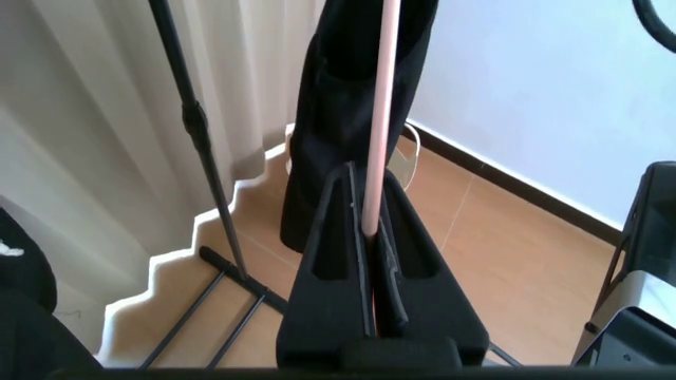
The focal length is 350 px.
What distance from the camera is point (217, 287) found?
3.763ft

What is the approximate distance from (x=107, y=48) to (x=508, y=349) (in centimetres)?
138.4

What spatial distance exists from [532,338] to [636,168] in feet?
2.228

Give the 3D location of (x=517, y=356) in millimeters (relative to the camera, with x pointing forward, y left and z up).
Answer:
(1136, -598, -558)

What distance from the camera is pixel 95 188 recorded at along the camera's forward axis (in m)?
0.799

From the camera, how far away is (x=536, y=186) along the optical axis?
4.699 feet

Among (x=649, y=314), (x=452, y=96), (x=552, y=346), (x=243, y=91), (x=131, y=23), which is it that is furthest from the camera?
(x=452, y=96)

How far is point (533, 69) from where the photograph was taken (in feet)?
3.685

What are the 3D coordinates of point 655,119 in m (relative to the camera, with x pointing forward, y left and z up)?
(1.033, -0.960, 0.209)

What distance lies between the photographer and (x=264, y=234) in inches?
49.88

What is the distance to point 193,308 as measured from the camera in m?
1.092

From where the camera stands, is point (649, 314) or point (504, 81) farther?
point (504, 81)

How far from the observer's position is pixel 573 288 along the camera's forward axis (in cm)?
129.0

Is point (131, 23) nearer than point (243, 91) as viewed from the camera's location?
Yes

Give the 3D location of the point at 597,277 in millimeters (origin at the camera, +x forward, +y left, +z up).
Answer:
(1328, -1011, -343)

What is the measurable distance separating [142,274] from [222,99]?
0.606 m

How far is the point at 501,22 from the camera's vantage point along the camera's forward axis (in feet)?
3.550

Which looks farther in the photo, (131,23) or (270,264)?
(270,264)

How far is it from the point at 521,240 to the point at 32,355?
4.870 feet

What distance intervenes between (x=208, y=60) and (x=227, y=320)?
0.780 meters

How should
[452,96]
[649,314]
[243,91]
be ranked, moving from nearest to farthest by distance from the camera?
[649,314], [243,91], [452,96]

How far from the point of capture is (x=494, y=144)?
1406 mm

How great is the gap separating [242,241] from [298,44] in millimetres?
716
